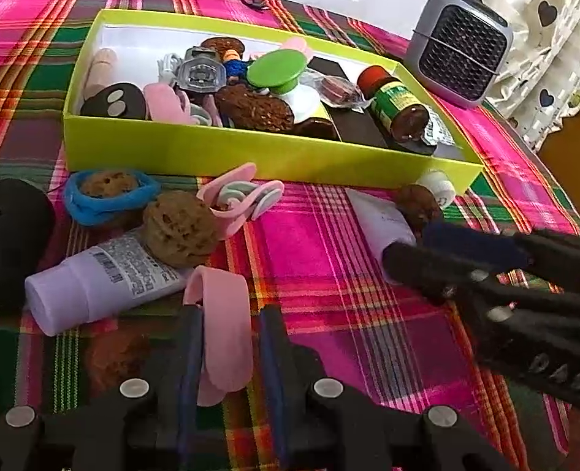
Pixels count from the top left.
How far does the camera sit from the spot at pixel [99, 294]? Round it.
0.11 m

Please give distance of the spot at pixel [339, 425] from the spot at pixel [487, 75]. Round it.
0.45 m

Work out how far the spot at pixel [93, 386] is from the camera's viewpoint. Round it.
0.11 m

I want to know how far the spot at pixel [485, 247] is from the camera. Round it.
0.18 m

